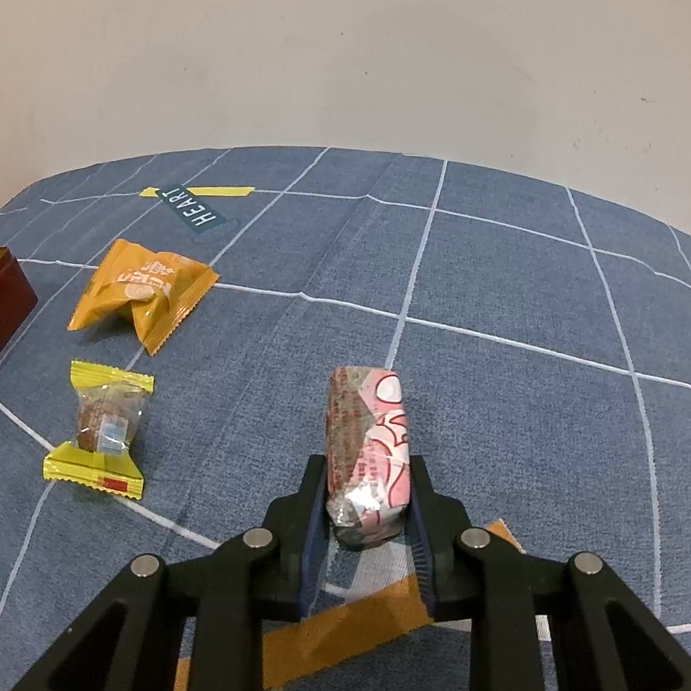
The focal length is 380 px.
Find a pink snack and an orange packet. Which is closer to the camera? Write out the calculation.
Pink snack: at (368, 453), depth ≈ 10.1 cm
Orange packet: at (154, 290), depth ≈ 16.3 cm
Comparison: 10.1 < 16.3
Closer to the camera: pink snack
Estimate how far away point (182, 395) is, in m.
0.151
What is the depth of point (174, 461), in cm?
13.0
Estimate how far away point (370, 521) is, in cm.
9.5
